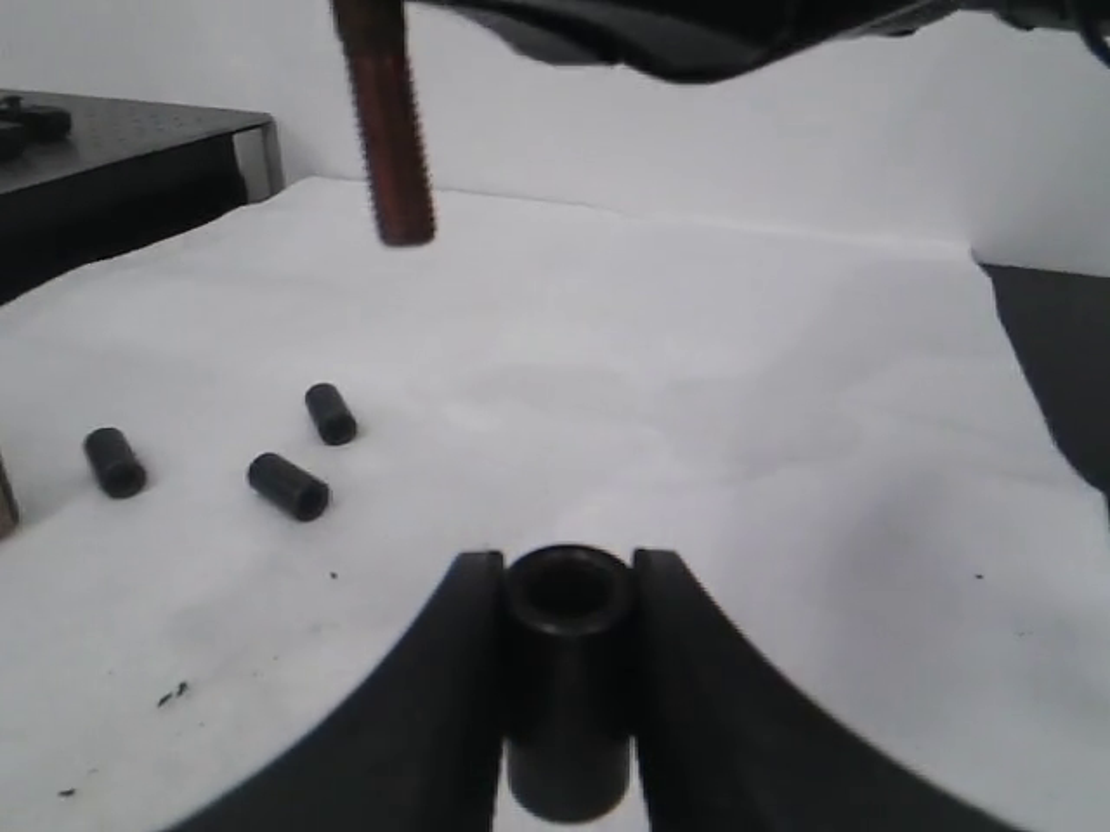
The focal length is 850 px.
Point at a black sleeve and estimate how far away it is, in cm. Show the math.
Location: (568, 694)
Edges: (507, 684), (632, 684)
Size in pixels = 632 - 507 = 125 px
True size ≈ 1.5 cm
Depth = focal length × true size / size in pixels = 850 × 1.5 / 125 = 10.2 cm
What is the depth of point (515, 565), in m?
0.110
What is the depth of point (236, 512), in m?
0.350
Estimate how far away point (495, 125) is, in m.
0.769
